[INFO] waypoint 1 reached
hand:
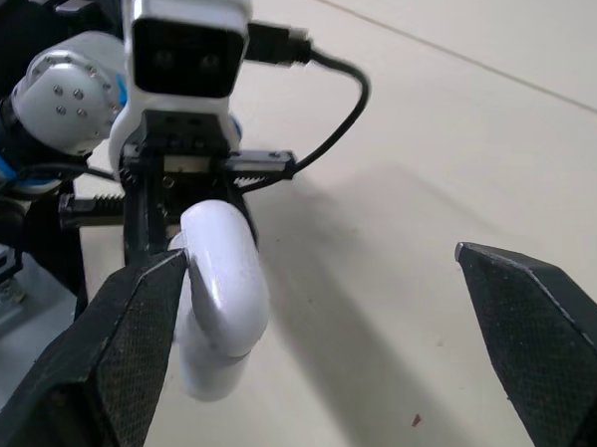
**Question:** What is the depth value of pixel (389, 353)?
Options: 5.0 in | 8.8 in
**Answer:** 8.8 in

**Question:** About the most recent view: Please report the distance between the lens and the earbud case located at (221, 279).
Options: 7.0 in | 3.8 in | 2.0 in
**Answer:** 3.8 in

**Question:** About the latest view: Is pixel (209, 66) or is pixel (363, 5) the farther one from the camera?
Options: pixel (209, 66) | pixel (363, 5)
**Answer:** pixel (363, 5)

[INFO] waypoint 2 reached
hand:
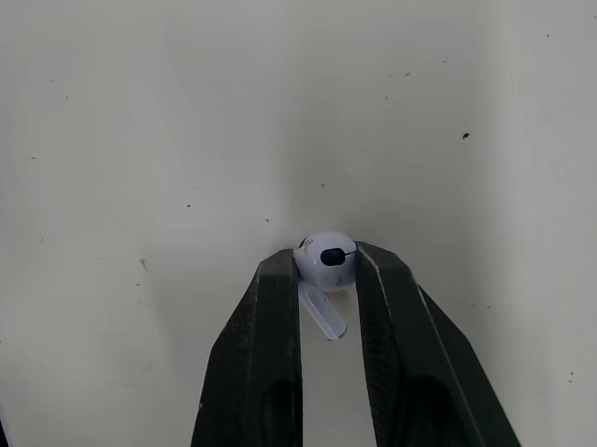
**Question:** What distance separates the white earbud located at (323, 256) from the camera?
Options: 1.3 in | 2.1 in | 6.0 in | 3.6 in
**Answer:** 3.6 in

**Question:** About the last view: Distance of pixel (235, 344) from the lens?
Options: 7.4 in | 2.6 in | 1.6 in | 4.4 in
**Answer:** 2.6 in

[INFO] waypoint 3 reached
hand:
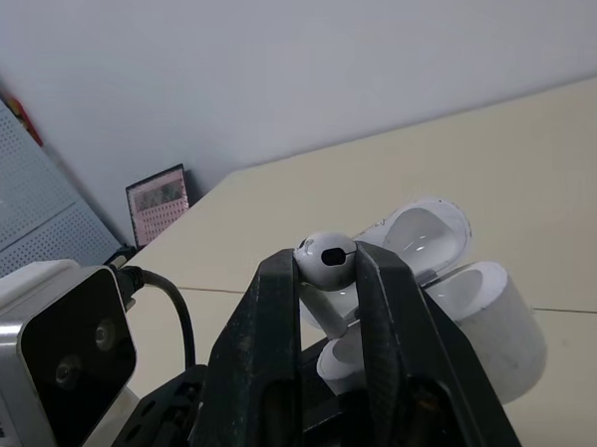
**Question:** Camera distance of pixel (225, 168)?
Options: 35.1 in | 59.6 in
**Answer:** 35.1 in

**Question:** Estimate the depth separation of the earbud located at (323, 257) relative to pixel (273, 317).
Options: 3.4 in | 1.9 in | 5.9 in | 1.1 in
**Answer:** 1.1 in

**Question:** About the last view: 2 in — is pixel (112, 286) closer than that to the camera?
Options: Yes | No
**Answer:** No

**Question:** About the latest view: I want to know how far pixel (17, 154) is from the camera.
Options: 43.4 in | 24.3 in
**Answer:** 43.4 in

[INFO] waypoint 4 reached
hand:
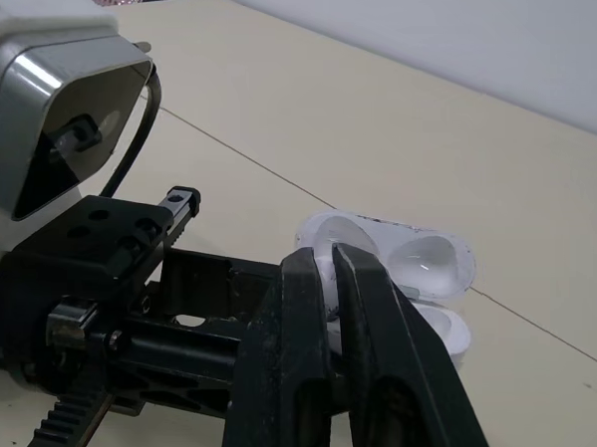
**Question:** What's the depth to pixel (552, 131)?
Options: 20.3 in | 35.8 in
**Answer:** 20.3 in

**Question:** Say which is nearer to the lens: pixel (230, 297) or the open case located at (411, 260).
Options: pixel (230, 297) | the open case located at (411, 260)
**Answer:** the open case located at (411, 260)

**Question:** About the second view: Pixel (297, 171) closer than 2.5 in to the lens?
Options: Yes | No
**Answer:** No

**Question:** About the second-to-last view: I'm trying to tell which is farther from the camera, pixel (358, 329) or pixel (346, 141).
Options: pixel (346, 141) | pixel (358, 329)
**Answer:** pixel (346, 141)

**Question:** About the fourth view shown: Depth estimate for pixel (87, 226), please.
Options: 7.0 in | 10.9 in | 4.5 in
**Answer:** 4.5 in

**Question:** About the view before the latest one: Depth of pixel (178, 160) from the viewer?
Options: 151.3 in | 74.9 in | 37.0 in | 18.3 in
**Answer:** 37.0 in

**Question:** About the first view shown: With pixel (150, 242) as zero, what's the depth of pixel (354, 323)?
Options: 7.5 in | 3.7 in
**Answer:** 3.7 in

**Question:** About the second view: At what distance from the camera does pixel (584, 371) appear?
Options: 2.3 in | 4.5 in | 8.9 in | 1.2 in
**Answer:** 4.5 in

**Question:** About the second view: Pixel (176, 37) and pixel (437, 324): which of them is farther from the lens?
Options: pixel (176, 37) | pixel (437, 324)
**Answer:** pixel (176, 37)

